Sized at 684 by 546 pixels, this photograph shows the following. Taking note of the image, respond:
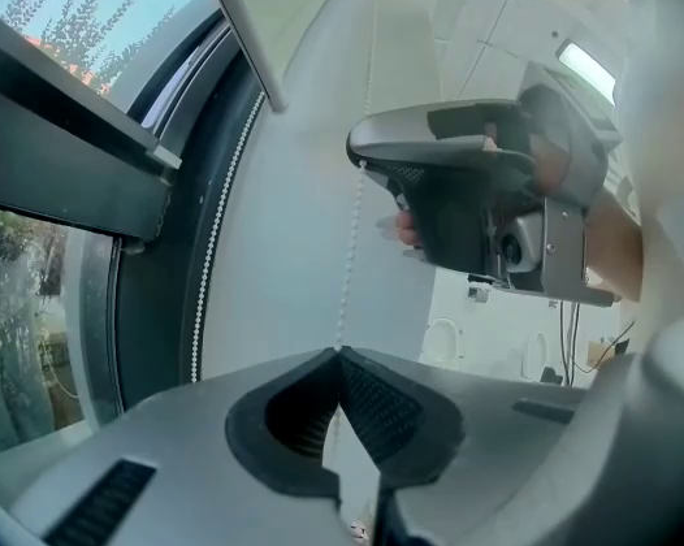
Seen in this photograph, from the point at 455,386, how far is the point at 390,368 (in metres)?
0.03

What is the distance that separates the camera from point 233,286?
198 mm

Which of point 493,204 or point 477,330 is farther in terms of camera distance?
point 477,330

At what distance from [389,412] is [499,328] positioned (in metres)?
2.20

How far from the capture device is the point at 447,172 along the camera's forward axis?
0.09 meters

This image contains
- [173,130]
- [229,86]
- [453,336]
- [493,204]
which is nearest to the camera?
[493,204]

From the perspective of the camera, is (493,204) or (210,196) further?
(210,196)

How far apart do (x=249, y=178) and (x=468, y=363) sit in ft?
7.05

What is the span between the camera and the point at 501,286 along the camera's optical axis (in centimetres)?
11.6

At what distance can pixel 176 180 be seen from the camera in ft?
0.50

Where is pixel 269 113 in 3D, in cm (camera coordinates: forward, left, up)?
(19.3, 9.1, 20.1)

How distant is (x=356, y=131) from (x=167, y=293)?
222mm

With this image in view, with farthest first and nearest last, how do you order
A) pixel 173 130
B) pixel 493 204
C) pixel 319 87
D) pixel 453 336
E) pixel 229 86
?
pixel 453 336
pixel 319 87
pixel 229 86
pixel 173 130
pixel 493 204

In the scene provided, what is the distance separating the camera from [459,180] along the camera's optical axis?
0.09 meters

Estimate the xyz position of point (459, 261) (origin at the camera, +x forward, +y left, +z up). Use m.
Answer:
(0.120, -0.078, 0.006)

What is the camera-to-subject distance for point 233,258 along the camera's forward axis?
0.648 ft

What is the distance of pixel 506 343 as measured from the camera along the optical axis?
1583 millimetres

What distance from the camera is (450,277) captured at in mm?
1638

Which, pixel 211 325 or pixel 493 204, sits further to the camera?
pixel 211 325

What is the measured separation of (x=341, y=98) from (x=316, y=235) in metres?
0.19

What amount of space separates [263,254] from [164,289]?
11.2 cm

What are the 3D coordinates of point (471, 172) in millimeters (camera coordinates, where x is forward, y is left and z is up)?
(85, -68, 51)

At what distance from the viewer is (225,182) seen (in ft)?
0.57
